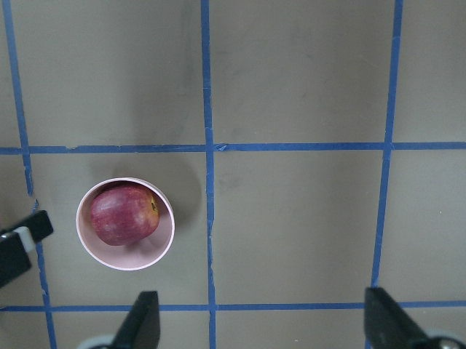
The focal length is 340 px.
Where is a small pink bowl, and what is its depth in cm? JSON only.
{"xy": [143, 254], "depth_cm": 44.2}
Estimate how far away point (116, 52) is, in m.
0.417
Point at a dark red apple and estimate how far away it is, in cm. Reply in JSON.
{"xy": [124, 210], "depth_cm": 39.5}
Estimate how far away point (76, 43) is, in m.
0.414
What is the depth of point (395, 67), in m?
0.422
